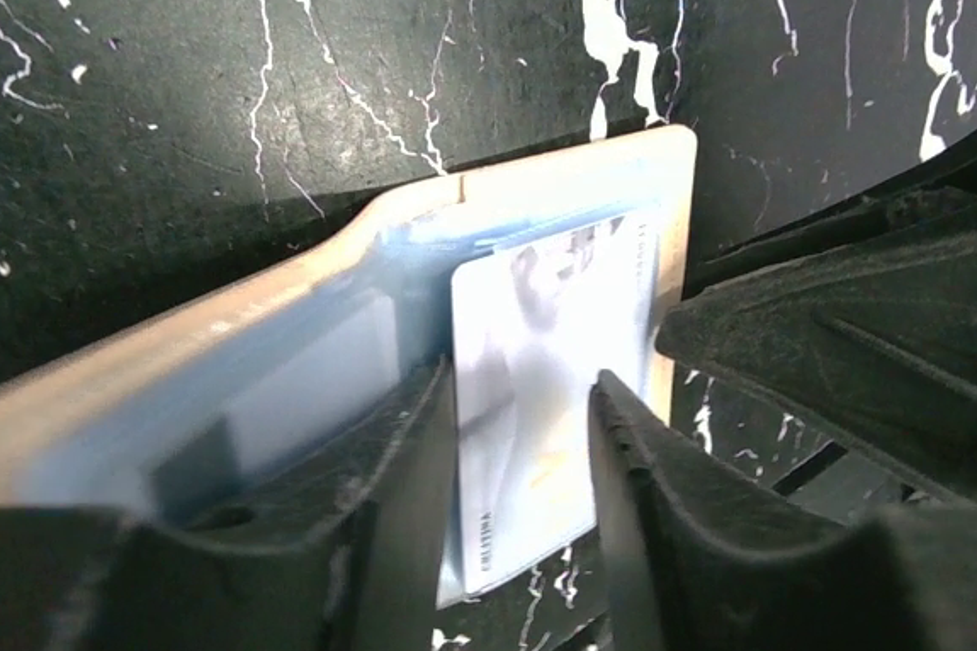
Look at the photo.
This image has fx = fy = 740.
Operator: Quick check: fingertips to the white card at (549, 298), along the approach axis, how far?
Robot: 16 millimeters from the fingertips.
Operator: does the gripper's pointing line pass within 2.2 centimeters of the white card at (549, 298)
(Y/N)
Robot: Y
